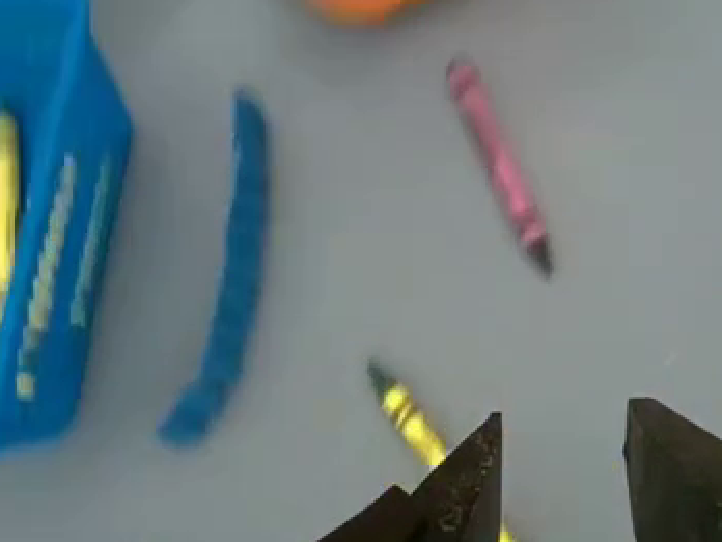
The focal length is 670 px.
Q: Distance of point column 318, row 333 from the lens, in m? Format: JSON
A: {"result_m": 0.251}
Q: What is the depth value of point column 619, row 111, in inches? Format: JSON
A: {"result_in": 10.1}
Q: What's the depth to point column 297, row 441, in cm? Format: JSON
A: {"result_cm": 24.1}
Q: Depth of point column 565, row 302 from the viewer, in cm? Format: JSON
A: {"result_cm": 23.8}
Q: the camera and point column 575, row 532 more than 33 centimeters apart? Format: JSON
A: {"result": false}
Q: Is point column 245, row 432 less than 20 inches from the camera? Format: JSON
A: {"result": true}
